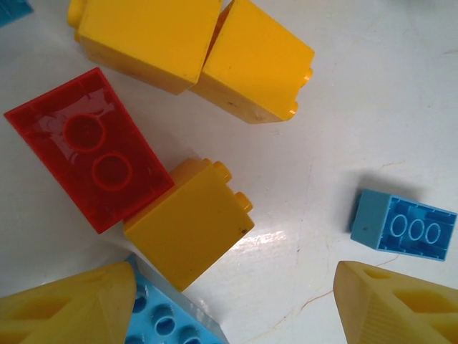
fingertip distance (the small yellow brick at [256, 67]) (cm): 7.5
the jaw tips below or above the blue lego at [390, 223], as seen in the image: below
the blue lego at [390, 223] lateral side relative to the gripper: right
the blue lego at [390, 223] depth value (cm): 15.6
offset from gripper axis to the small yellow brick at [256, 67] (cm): 0.8 right, 6.1 up
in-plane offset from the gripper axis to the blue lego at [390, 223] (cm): 8.8 right, 2.2 down
